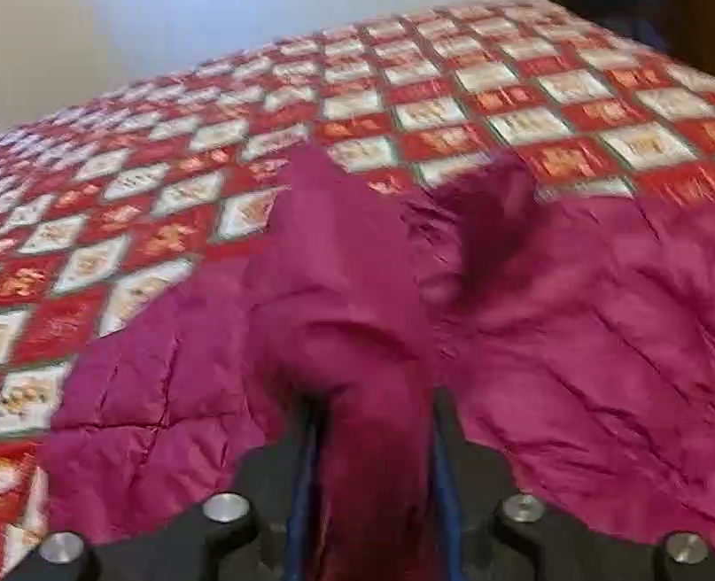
Looking at this photo, is the spot at (102, 213) or the spot at (13, 11) farther from where the picture was taken? -> spot at (13, 11)
Farther one, the spot at (653, 37) or the spot at (13, 451)? -> spot at (653, 37)
Please tell me the depth of the spot at (211, 452) as seen from the camera. Use mm. -> 257
How far off is the spot at (639, 135) from whoever took this picture in mm? -> 479
Give the depth of the spot at (595, 60) relative to the camera. Use mm. -> 681
How long would a straight line from the spot at (13, 11) to the spot at (653, 37) be in mm? -> 2795
Checking: how far is the spot at (639, 135) from the spot at (211, 452) in mm? -> 479
